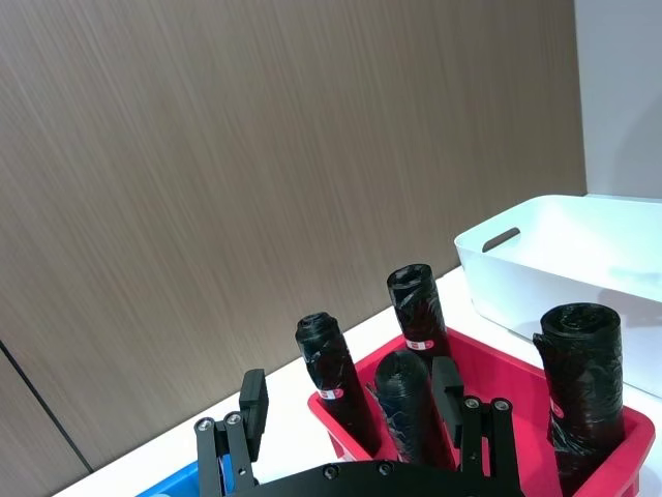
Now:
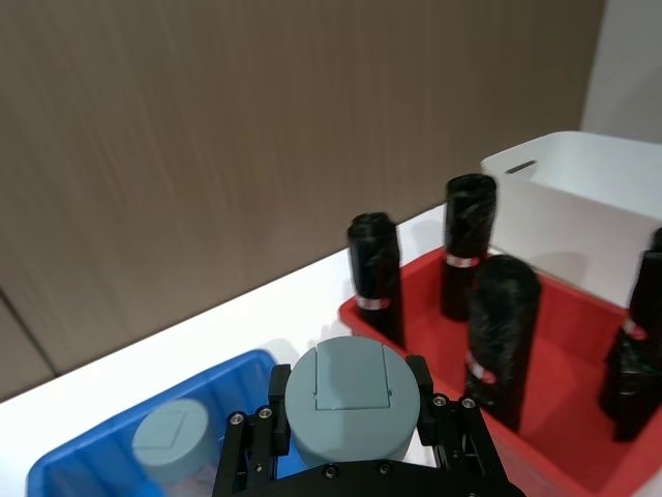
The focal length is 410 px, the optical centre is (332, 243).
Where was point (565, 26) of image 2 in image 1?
[536, 96]
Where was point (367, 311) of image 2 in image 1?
[327, 400]
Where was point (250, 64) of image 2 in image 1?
[231, 190]
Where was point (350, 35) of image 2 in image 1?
[317, 150]
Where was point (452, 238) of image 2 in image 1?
[402, 325]
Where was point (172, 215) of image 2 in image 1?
[177, 322]
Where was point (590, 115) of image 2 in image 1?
[590, 168]
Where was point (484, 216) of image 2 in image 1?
[422, 304]
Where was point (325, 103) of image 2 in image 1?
[303, 208]
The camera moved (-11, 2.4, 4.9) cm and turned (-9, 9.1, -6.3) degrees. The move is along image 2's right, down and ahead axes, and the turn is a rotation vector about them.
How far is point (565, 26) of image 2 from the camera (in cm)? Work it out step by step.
Match in image 1: (536, 96)
Lens distortion: small
Corrected for the turn = (536, 96) rotated by (9, -9.1, 6.3) degrees = (488, 52)
Shift in x = 488 − 565 = -77 px
Pixels from centre = 488 − 332 = 156 px
Depth = (focal length × move right − pixels from centre × move ahead) ÷ shift = (410 × (-11) − 156 × 4.9) ÷ (-77) = (-4510 − 764.4) ÷ (-77) = -5274.4 ÷ (-77) = 68.5 cm
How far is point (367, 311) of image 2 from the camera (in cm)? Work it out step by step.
Match in image 1: (327, 400)
Lens distortion: small
Corrected for the turn = (327, 400) rotated by (9, -9.1, 6.3) degrees = (250, 327)
Shift in x = 250 − 367 = -117 px
Pixels from centre = 250 − 332 = -82 px
Depth = (focal length × move right − pixels from centre × move ahead) ÷ shift = (410 × (-11) − (-82) × 4.9) ÷ (-117) = (-4510 − (-401.8)) ÷ (-117) = -4108.2 ÷ (-117) = 35.1 cm
